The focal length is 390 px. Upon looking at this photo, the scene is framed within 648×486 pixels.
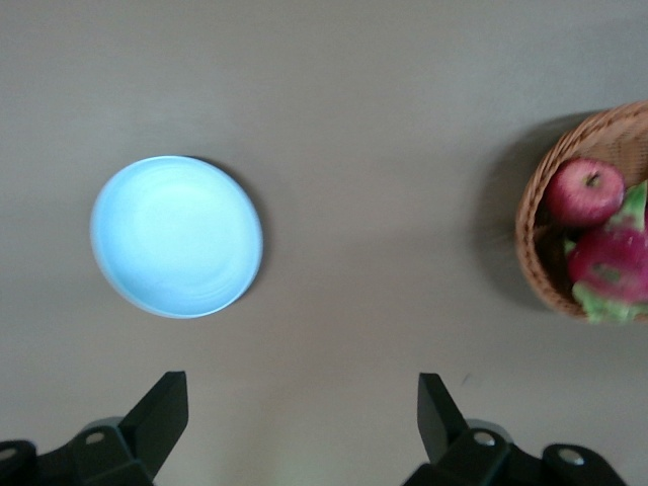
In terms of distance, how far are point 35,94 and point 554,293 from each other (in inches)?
24.98

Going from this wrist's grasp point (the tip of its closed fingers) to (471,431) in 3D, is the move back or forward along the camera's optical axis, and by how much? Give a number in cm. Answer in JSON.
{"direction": "back", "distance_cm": 5.5}

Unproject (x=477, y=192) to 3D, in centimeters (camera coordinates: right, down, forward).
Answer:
(18.3, -6.6, 47.6)

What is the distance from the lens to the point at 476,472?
0.091m

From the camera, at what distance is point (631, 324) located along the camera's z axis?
1.717ft

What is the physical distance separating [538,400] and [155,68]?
0.658 meters

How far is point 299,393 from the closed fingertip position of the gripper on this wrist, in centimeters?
41.1

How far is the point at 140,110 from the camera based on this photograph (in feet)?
1.478

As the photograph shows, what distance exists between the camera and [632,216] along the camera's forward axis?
0.388 meters

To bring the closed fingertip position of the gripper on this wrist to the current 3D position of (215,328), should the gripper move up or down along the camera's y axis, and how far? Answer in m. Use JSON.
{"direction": "down", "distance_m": 0.046}

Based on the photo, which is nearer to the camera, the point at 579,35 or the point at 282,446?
the point at 579,35

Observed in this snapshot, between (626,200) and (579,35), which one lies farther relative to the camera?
(579,35)

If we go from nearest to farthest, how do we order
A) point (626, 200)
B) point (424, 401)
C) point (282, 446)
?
1. point (424, 401)
2. point (626, 200)
3. point (282, 446)

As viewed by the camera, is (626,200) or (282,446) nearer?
(626,200)

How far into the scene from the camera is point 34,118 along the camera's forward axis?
0.452m

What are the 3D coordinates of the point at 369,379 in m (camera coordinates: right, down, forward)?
(0.058, 0.183, 0.543)

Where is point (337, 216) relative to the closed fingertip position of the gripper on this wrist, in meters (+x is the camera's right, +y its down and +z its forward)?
(0.023, -0.101, 0.319)

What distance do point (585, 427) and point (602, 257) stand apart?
31.4 cm

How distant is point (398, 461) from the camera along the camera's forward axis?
0.579 metres

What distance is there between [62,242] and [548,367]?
66.5cm

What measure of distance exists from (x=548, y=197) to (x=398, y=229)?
167mm

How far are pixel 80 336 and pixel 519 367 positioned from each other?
601 millimetres

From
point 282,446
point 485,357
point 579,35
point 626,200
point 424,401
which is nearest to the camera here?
point 424,401

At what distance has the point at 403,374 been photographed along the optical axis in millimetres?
541

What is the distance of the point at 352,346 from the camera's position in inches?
20.87

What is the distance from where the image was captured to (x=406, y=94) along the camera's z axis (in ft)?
1.467

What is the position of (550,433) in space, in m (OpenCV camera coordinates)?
(0.326, 0.272, 0.568)
